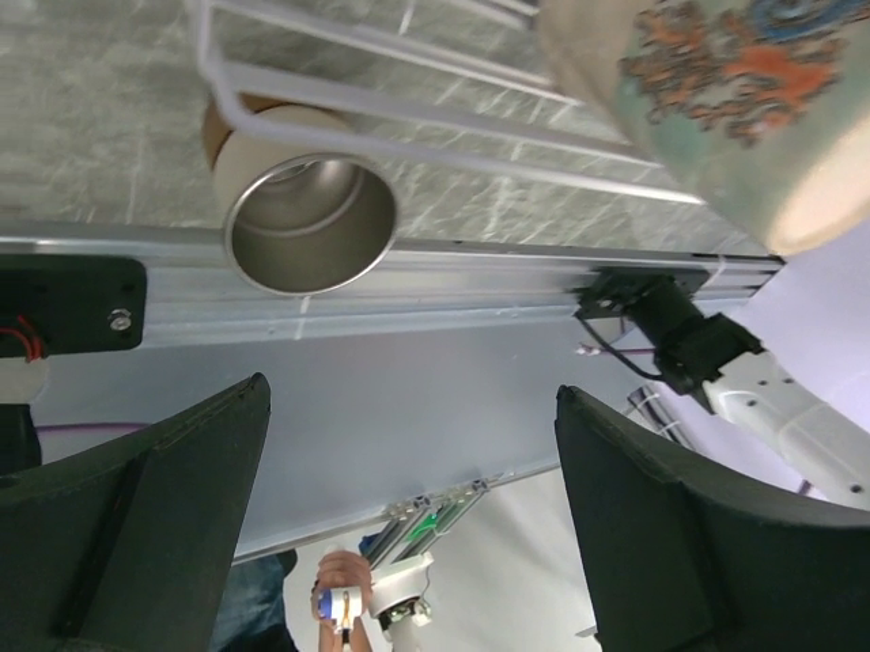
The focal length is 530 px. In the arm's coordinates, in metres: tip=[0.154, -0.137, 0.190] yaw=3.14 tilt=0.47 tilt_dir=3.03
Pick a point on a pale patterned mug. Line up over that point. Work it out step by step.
Pale patterned mug: at (744, 94)
Spot straight below the gripper: (247, 82)
Error right in the picture ≈ 0.124 m
Error up in the picture ≈ 0.045 m, after correcting for the viewing angle (in raw pixels, the point is below the landing spot)
Picture right, in the arm's axes = (cos(yaw), sin(yaw)) = (cos(3.14), sin(3.14)) = (-1.000, 0.002)
Picture up, in the arm's axes = (-sin(yaw), cos(yaw)) = (-0.002, -1.000)
Move = error right · picture right + error up · picture up = 0.124 · (-1.000, 0.002) + 0.045 · (-0.002, -1.000) = (-0.124, -0.045) m
New position = tip + move = (0.154, -0.137) + (-0.124, -0.045) = (0.030, -0.182) m
Distance to move = √((-0.124)² + (-0.045)²) = 0.132 m
Already lined up (within 0.02 m)? 0.132 ≥ 0.02, so no
